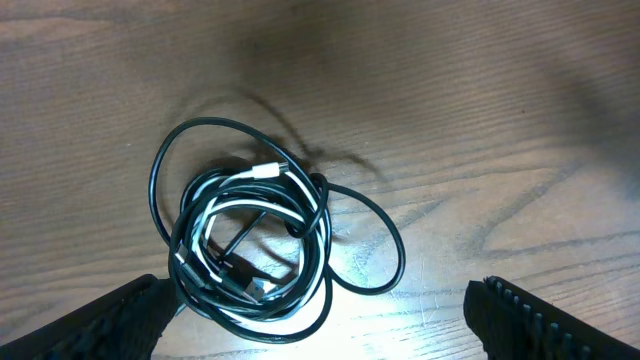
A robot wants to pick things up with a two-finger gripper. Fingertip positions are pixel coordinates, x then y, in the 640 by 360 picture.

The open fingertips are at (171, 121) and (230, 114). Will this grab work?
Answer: No

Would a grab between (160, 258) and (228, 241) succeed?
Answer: Yes

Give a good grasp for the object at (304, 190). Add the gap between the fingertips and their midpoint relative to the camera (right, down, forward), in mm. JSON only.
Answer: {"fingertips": [[161, 253], [231, 244]], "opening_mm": 42, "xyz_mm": [-74, 40, 191]}

